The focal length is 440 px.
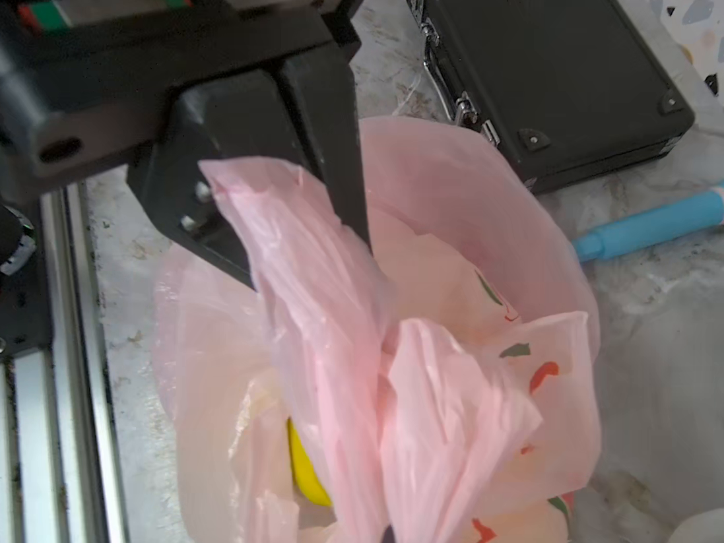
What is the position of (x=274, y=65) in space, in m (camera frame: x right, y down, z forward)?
(-0.020, -0.045, 0.110)

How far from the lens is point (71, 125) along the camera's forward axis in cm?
8.7

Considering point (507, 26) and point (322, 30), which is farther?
point (507, 26)

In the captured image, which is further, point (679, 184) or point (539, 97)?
point (679, 184)

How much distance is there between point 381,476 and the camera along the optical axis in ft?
0.303

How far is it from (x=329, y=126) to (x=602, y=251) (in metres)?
0.370

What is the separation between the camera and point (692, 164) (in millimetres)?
461

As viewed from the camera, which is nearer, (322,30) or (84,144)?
(84,144)

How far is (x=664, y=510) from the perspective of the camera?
0.329m

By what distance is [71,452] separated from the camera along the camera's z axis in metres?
0.368

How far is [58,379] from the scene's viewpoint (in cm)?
39.1

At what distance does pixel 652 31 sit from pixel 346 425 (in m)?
0.676

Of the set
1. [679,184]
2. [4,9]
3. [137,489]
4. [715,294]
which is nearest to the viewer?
[4,9]

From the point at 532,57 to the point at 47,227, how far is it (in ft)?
1.611

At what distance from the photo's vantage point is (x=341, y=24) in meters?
0.144

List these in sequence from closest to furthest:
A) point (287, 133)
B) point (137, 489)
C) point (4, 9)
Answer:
point (4, 9), point (287, 133), point (137, 489)

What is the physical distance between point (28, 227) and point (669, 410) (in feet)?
1.941

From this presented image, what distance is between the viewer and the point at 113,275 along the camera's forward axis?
428 millimetres

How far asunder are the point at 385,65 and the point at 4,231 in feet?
1.304

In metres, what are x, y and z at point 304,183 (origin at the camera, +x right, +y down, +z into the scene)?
(-0.013, -0.019, 0.110)

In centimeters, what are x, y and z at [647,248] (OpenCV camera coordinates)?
(29.2, -2.2, 42.3)

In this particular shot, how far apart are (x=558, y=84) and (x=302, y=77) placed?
404 millimetres

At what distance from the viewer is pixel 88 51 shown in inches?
3.44
